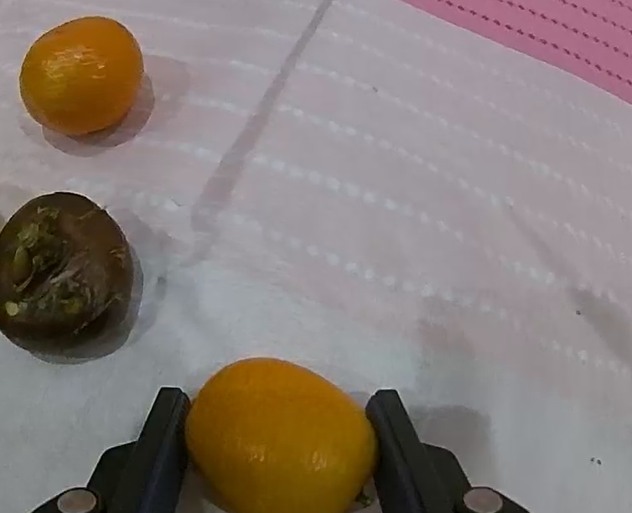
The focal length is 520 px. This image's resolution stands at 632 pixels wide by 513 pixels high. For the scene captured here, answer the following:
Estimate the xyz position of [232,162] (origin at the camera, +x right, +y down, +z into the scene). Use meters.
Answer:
(-0.025, -0.029, 0.156)

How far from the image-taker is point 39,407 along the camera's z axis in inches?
4.80

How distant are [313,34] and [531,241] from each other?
0.11 m

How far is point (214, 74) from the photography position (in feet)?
0.57

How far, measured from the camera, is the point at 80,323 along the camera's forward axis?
11.7cm

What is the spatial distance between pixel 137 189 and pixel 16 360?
64 mm

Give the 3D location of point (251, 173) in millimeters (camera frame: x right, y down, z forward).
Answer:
(-19, -25, 153)

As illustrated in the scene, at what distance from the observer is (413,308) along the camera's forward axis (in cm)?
14.1

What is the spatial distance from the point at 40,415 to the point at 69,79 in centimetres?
9.7

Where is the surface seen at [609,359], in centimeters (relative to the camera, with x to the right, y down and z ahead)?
(9.2, 3.1, 13.9)

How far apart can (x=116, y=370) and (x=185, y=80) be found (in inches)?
4.05

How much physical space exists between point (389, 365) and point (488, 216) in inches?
2.30

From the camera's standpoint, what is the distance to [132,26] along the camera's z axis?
0.602 ft

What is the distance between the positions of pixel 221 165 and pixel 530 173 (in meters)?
0.10

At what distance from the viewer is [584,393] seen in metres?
0.14

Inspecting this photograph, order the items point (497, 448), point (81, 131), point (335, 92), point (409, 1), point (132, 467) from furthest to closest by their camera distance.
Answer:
point (409, 1), point (335, 92), point (81, 131), point (497, 448), point (132, 467)

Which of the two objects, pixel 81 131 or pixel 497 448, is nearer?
pixel 497 448

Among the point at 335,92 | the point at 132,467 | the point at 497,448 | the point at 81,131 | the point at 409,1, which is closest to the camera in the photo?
the point at 132,467

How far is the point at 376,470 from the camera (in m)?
0.10

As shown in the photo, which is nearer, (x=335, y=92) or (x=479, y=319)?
(x=479, y=319)

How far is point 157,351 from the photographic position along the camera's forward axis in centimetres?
13.1

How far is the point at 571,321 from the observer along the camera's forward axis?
0.14 m

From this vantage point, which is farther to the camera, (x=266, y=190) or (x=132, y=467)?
(x=266, y=190)
